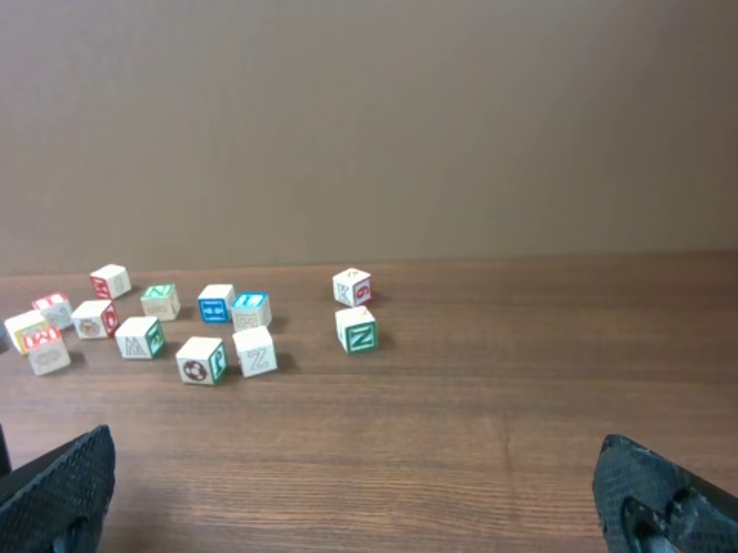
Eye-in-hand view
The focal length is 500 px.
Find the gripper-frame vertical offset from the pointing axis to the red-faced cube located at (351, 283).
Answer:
down: 6.0 inches
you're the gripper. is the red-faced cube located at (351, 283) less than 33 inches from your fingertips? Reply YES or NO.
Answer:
YES
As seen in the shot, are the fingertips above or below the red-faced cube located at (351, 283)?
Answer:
below
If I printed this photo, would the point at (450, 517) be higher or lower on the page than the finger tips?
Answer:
lower
